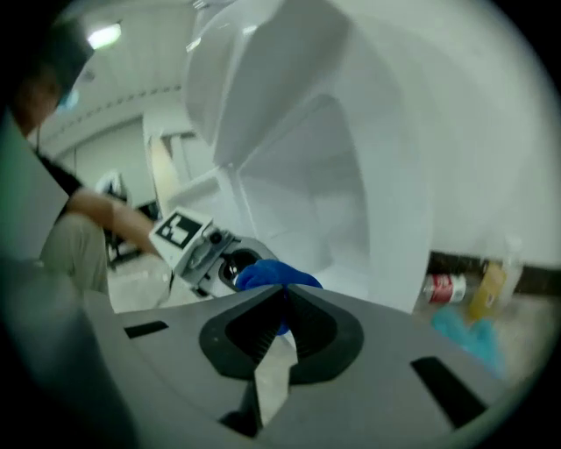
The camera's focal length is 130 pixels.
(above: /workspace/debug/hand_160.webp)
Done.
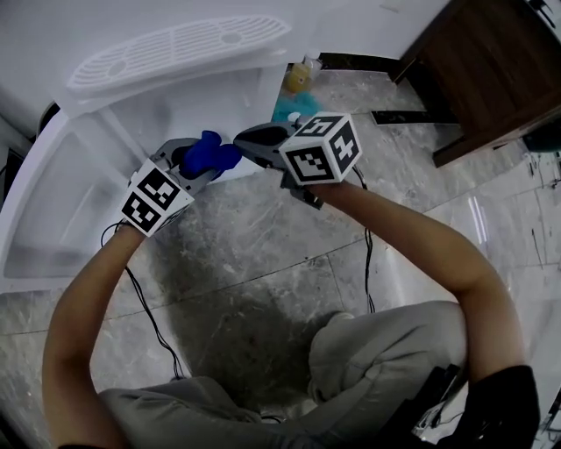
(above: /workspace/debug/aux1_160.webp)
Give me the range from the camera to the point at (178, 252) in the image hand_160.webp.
135 millimetres.
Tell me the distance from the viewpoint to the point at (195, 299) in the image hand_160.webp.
417 millimetres.
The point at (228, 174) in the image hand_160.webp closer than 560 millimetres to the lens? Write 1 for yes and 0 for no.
1
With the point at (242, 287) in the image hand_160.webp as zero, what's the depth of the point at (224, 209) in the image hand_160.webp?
174 millimetres.
